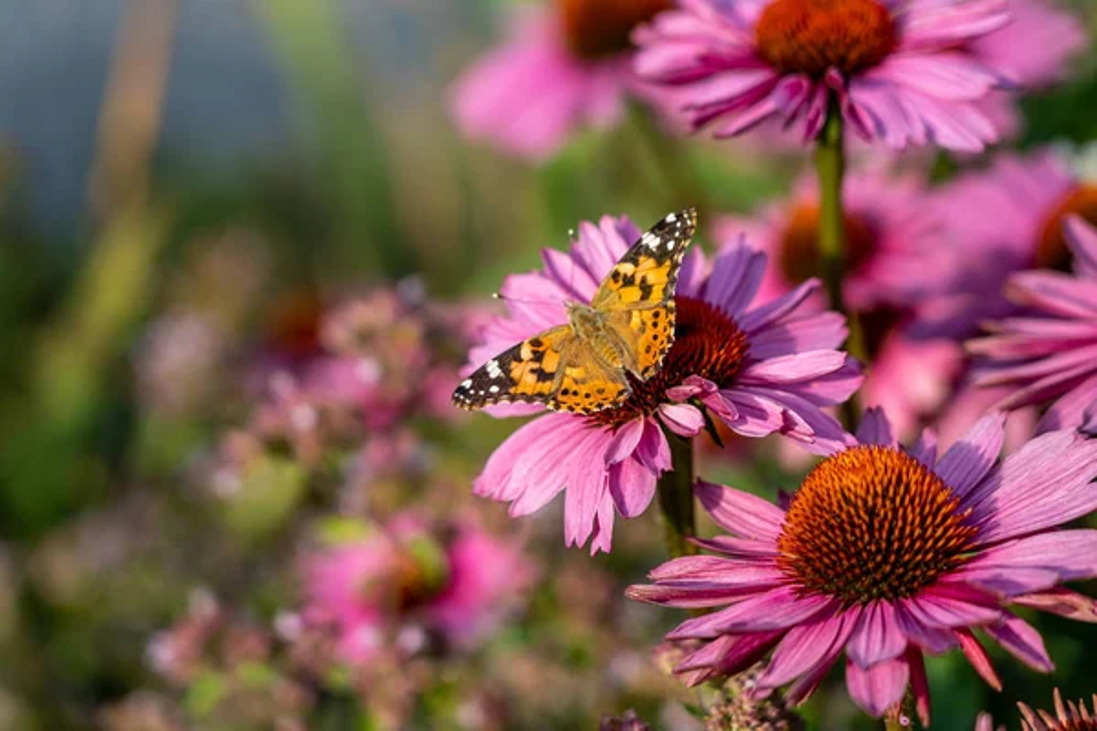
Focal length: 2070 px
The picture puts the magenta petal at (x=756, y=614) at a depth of 35.5 centimeters.
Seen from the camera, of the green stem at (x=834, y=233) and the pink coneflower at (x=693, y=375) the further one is the green stem.
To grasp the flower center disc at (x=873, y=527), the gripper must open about 3.3 centimeters.
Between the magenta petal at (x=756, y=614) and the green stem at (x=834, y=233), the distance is 12.5 centimeters.
